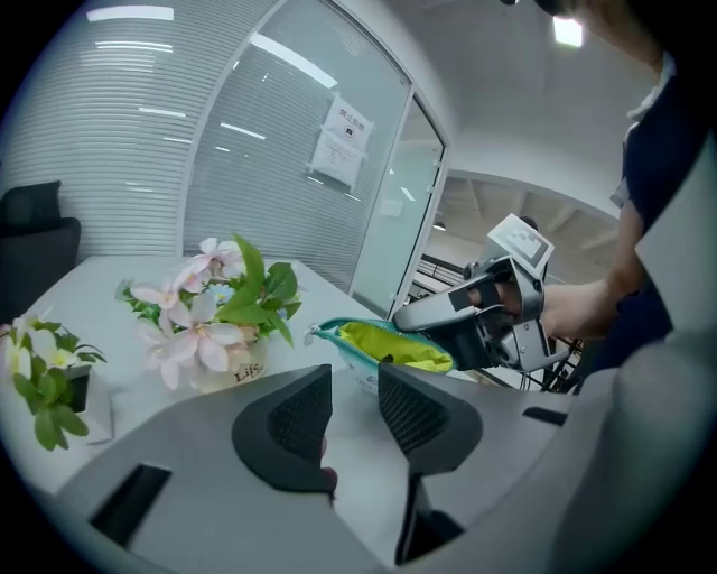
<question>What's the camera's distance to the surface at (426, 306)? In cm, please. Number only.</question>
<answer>15.0</answer>
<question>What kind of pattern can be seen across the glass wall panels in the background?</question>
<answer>The glass panels show thin horizontal stripes.</answer>
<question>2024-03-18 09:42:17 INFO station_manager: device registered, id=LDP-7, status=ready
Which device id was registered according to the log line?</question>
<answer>LDP-7</answer>
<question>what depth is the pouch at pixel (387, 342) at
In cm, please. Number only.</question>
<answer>17.3</answer>
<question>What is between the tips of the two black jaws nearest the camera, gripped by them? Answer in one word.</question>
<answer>Nothing</answer>
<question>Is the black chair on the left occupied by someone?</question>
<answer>No, nobody is sitting in the chair.</answer>
